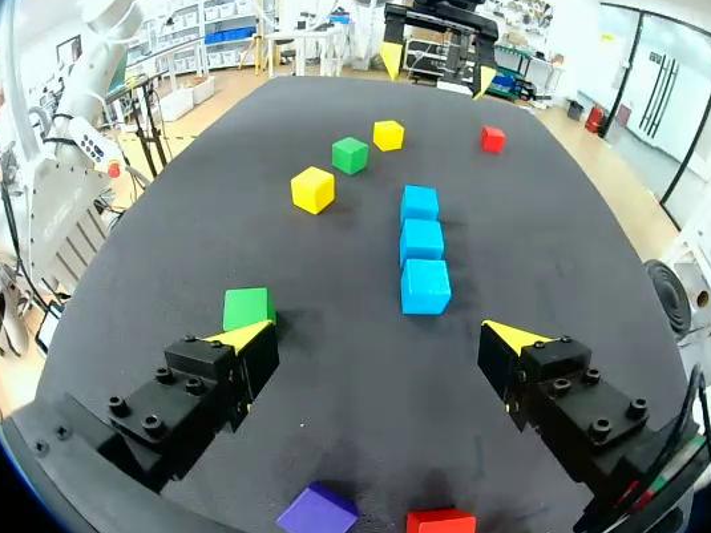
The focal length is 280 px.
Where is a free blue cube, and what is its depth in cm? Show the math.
Location: (425, 286)
Edges: (426, 259), (426, 314)
Apparent size = 314 - 259 = 55 px
Physical size ~ 4.0 cm
Depth = focal length * physical size / apparent size = 280 * 4.0 / 55 = 20.4 cm
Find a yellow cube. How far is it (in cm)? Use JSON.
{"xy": [314, 186], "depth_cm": 24.7}
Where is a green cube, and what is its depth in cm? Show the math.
Location: (348, 150)
Edges: (332, 146), (365, 163)
Apparent size = sqrt((365 - 332)**2 + (163 - 146)**2) = 37 px
Physical size ~ 4.3 cm
Depth = focal length * physical size / apparent size = 280 * 4.3 / 37 = 32.5 cm
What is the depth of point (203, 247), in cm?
21.6
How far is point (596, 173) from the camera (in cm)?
223.5
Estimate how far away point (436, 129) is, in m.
0.443
